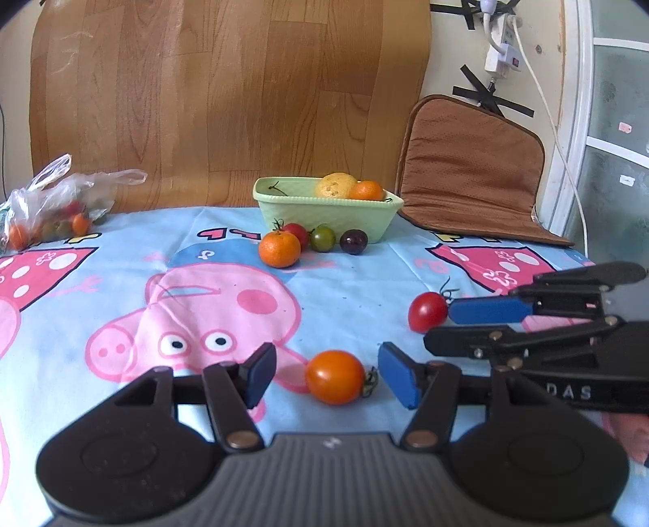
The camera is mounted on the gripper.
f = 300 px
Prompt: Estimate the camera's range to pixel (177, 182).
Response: It's roughly 450 millimetres from the lens.

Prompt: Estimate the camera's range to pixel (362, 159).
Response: It's roughly 501 millimetres from the lens.

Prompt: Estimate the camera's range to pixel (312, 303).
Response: It's roughly 231 millimetres from the lens.

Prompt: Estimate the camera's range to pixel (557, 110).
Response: It's roughly 494 millimetres from the lens.

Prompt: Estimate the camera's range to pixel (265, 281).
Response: It's roughly 252 millimetres from the lens.

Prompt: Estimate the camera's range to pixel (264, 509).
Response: It's roughly 39 millimetres from the lens.

